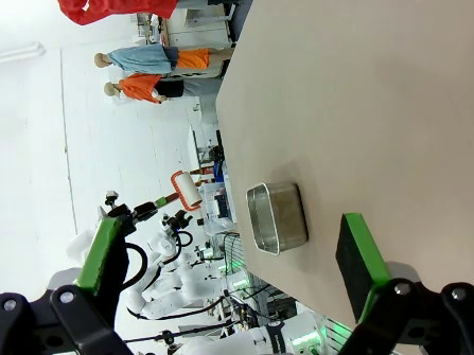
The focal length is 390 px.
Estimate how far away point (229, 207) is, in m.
2.453
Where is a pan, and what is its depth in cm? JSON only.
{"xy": [277, 216], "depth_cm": 60.2}
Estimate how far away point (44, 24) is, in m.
4.722
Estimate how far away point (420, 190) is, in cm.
31.6
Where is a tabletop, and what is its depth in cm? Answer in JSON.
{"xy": [407, 22], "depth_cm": 30.1}
